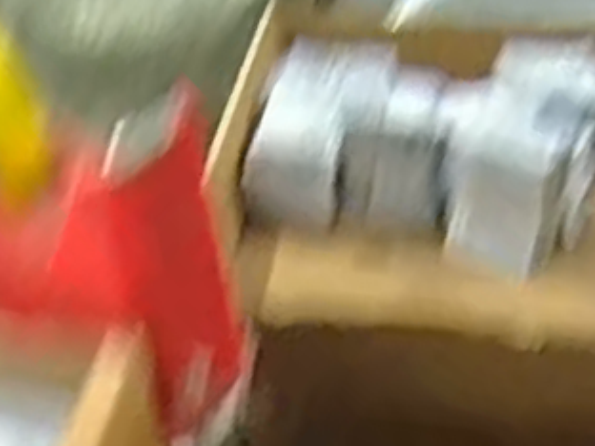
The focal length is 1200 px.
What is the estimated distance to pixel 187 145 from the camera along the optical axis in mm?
350

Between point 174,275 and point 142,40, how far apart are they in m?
0.86

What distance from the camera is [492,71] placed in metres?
0.84

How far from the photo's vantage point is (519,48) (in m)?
0.84

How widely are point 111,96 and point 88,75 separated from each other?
3.5 cm

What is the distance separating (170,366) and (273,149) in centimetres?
38.6

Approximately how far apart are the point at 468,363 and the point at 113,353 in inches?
11.95

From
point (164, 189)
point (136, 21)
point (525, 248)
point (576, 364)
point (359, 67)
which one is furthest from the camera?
point (136, 21)

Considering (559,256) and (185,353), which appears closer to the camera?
(185,353)

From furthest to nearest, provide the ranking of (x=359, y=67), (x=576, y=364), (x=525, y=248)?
1. (x=359, y=67)
2. (x=525, y=248)
3. (x=576, y=364)

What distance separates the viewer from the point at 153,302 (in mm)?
357

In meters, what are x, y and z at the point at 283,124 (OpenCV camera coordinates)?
(-0.009, -0.061, 0.750)

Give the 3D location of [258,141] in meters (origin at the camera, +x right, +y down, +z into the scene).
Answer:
(-0.024, -0.050, 0.745)

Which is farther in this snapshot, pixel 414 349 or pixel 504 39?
pixel 504 39

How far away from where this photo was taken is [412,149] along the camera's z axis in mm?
727

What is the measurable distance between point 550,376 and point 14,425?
1.062ft

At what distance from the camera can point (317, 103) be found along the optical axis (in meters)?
0.76

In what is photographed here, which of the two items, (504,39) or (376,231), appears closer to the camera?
(376,231)

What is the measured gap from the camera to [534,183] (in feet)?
2.25

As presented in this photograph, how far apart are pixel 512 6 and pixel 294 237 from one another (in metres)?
0.52

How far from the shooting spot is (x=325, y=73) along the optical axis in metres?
0.80

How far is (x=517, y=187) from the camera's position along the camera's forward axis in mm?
690

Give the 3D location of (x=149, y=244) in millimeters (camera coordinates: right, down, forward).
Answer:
(-44, 6, 352)
